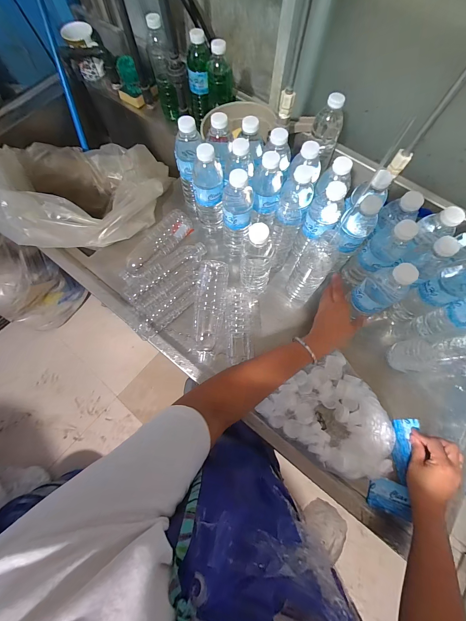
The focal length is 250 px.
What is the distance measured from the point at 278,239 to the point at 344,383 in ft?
1.107

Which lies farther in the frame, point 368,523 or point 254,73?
point 254,73

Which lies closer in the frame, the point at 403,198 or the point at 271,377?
the point at 271,377

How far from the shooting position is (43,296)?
3.887 feet

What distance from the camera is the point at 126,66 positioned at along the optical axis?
0.744 meters

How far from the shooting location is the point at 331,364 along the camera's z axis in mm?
494

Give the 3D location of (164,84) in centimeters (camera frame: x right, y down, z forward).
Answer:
(-17.9, -59.3, 64.3)

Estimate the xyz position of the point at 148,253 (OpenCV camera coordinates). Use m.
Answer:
(-0.201, -0.136, 0.586)

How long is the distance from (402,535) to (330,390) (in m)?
0.253

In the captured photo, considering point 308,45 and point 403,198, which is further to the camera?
point 308,45

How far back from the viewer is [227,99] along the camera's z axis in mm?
606

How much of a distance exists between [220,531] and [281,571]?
0.055m

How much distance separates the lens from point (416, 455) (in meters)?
0.445

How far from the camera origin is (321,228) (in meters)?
0.474

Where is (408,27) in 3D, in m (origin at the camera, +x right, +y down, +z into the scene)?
(0.418, -0.674, 0.584)

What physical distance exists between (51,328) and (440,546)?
1.773 meters

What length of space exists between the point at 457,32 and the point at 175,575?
1037mm

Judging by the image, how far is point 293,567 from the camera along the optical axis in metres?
0.207

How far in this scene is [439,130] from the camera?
0.553 meters

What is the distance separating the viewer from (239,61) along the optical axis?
0.691 metres

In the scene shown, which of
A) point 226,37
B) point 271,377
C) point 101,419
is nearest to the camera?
point 271,377

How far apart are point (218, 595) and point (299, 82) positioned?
86.1 centimetres

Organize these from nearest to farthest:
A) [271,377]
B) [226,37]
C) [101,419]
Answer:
[271,377] < [226,37] < [101,419]
